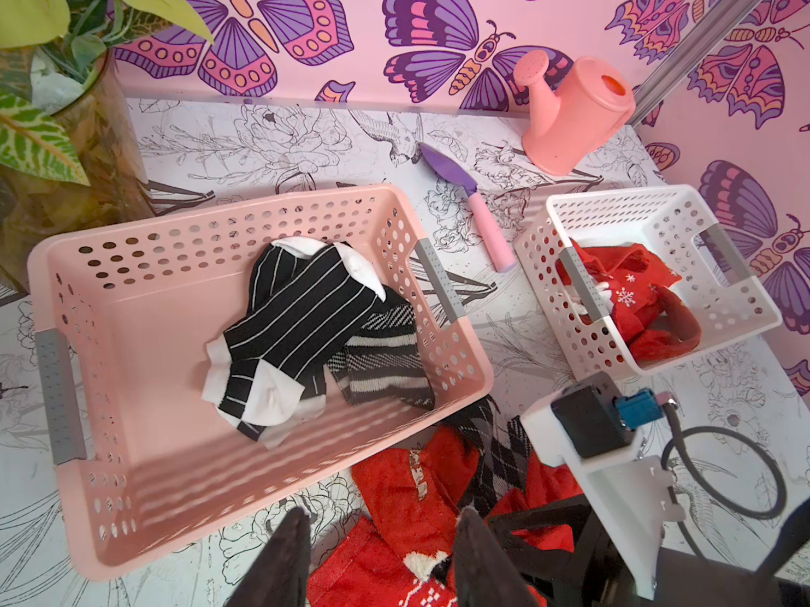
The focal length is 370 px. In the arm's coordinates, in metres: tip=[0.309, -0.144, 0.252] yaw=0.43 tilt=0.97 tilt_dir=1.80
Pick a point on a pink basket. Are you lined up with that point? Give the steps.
Pink basket: pixel (229, 213)
Spot straight below the gripper: (300, 524)
Gap right in the image ≈ -0.087 m
Gap up in the image ≈ 0.215 m
Image right, in the arm's axes = (cos(yaw), sin(yaw)) = (cos(0.43), sin(0.43)) = (0.909, 0.417)
Image up, in the arm's axes = (-sin(yaw), cos(yaw)) = (-0.417, 0.909)
Move = gap right * image right + gap up * image up = -0.087 * (0.909, 0.417) + 0.215 * (-0.417, 0.909) = (-0.169, 0.159) m
Target = tip + move = (0.309, -0.144) + (-0.169, 0.159) = (0.140, 0.015) m
Length of the move = sqrt((-0.169)^2 + 0.159^2) = 0.232 m
Lined up (within 0.02 m)? 0.232 >= 0.02, so no
